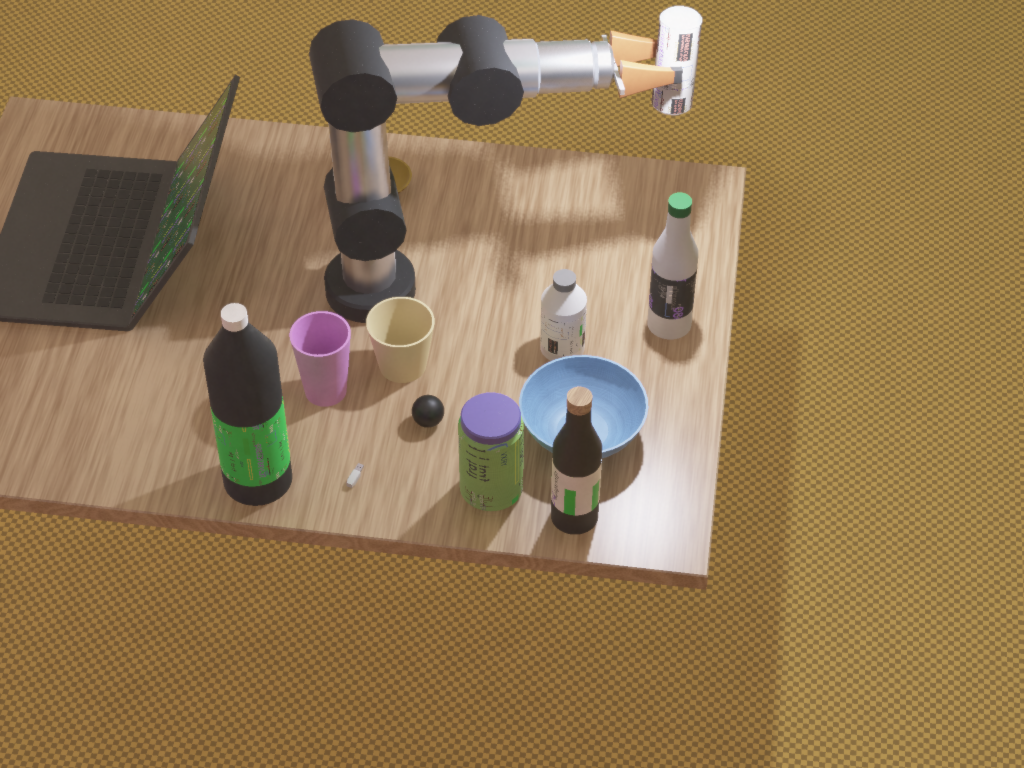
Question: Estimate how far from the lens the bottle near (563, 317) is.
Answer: 2.70 meters

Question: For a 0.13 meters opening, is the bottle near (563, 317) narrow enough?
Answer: yes

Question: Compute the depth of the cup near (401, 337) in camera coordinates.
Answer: 2.77 meters

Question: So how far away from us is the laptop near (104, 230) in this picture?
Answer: 2.91 meters

